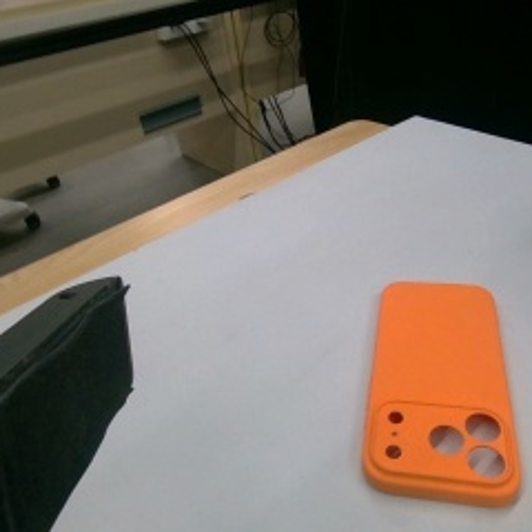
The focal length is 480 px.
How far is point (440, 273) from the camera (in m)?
0.365
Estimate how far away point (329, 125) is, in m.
1.632
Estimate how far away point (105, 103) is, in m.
1.386
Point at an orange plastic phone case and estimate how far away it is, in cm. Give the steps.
Position in the image: (442, 448)
Endpoints: (371, 390), (508, 396)
Apparent size = √((508 − 371)² + (396 − 390)²) = 137 px
Physical size ≈ 7.4 cm
Depth = focal length × physical size / apparent size = 480 × 7.4 / 137 = 25.9 cm
